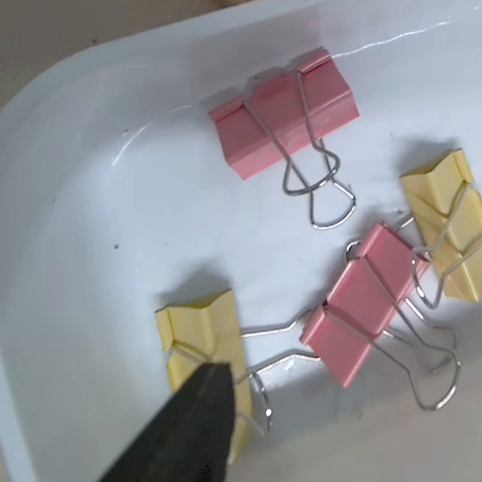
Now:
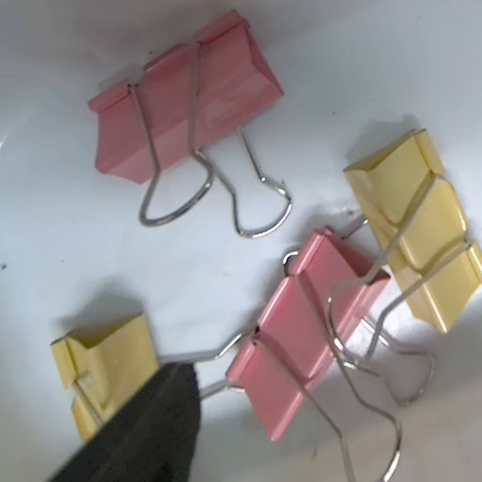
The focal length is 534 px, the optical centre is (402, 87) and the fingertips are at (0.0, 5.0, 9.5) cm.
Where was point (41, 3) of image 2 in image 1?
[226, 38]
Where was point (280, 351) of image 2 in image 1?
[347, 317]
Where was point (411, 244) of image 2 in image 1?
[455, 232]
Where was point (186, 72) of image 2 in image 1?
[290, 94]
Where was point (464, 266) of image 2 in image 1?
out of view
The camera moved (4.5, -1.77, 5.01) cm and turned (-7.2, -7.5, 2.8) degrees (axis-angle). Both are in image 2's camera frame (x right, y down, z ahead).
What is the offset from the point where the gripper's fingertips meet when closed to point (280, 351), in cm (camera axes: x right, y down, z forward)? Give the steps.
In image 1: (347, 317)
Lens distortion: small
With the camera's turn undone = (347, 317) rotated by (7.2, 7.5, -2.8) degrees = (427, 241)
Shift in x = 427 - 280 = 147 px
Pixels from centre = 427 - 402 = 25 px
Depth = (focal length · move right - pixels from centre · move ahead) / shift = (534 · 4.5 - 25 · 5.01) / 147 = (2403 - 125.25) / 147 = 2277.75 / 147 = 15.5 cm
Right of the camera ≈ -3.5 cm
Down from the camera ≈ 7.2 cm
Offset = (right, down, depth) - fingertips = (-3.5, 7.2, 15.5) - (0.0, 5.0, 9.5) = (-3.5, 2.2, 6.0) cm
Would closing now pinch that exact spot? no
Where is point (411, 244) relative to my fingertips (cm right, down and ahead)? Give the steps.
In image 1: (455, 232)
Lens distortion: small
With the camera's turn undone = (455, 232) rotated by (7.2, 7.5, -2.8) degrees = (530, 160)
Shift in x = 530 - 411 = 119 px
Pixels from centre = 530 - 402 = 128 px
Depth = (focal length · move right - pixels from centre · move ahead) / shift = (534 · 4.5 - 128 · 5.01) / 119 = (2403 - 641.28) / 119 = 1761.72 / 119 = 14.8 cm
Right of the camera ≈ 0.3 cm
Down from the camera ≈ 4.1 cm
Offset = (right, down, depth) - fingertips = (0.3, 4.1, 14.8) - (0.0, 5.0, 9.5) = (0.3, -0.9, 5.3) cm
Would closing now pinch that exact spot? no
